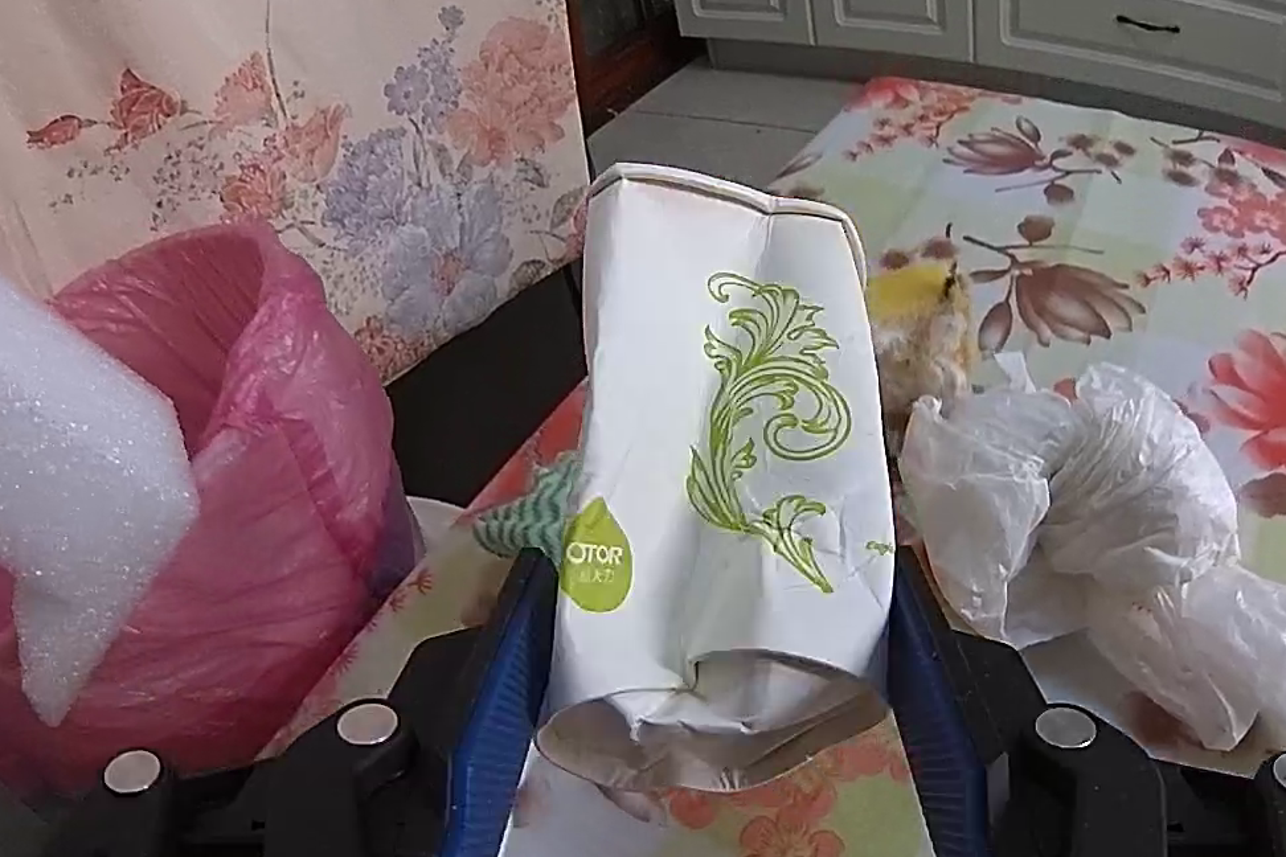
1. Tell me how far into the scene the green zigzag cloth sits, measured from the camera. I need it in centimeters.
22.8
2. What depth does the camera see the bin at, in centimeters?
22.4
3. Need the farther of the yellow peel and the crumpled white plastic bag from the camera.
yellow peel
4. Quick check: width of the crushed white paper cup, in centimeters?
4.3
